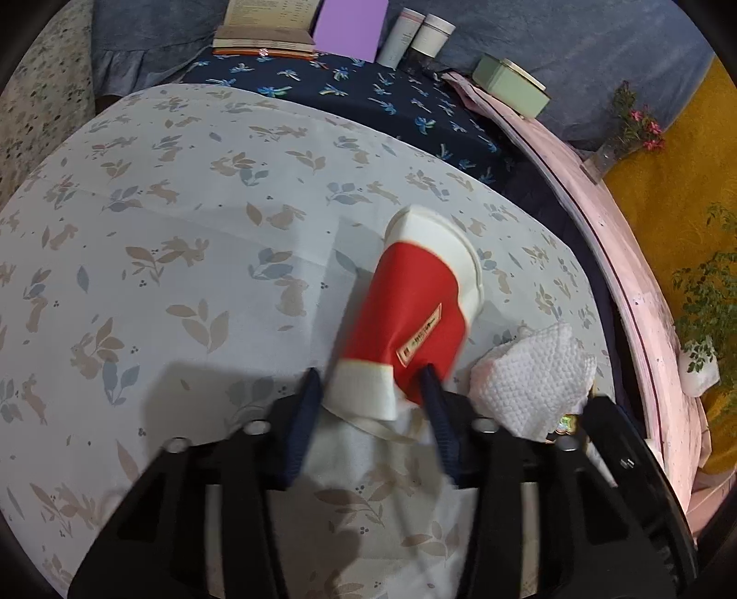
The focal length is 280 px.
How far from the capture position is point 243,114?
211 millimetres

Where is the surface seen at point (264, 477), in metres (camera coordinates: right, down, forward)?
(-0.027, 0.046, 0.060)

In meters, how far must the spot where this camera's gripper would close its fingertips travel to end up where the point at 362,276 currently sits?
0.061

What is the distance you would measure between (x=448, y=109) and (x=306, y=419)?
68.8cm

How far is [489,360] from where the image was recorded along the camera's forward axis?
0.136 m

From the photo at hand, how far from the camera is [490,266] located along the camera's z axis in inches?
8.64

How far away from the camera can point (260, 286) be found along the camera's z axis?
140 millimetres

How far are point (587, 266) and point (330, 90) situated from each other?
55.7cm

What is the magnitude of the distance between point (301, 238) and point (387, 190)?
3.63 inches

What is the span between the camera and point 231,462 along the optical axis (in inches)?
2.27

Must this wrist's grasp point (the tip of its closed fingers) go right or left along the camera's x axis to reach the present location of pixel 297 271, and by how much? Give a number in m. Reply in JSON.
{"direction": "left", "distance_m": 0.039}

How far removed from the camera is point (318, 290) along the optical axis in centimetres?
15.2

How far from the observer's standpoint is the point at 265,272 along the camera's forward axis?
14.5cm

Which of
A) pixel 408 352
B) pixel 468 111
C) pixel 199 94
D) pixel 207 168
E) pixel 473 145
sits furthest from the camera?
pixel 468 111

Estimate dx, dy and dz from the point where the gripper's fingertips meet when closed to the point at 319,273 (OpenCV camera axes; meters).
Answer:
(-0.028, -0.050, 0.027)

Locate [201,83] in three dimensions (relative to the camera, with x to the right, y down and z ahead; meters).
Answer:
(-0.241, -0.310, 0.261)

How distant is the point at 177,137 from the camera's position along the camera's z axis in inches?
6.70

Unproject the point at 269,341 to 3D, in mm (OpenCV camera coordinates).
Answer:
(-48, 20, 128)

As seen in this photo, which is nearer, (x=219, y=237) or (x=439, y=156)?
(x=219, y=237)

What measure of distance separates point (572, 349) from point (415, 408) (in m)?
0.094

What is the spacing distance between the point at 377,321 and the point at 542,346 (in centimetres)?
9.6

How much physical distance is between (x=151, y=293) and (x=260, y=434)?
10.0 centimetres

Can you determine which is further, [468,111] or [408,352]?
[468,111]

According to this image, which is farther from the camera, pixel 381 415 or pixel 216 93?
pixel 216 93

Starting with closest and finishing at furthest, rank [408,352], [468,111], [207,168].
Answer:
[408,352] → [207,168] → [468,111]

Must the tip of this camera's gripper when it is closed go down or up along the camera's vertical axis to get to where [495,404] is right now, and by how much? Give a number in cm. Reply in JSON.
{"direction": "down", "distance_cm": 2.0}

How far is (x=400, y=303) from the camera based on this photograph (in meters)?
0.103
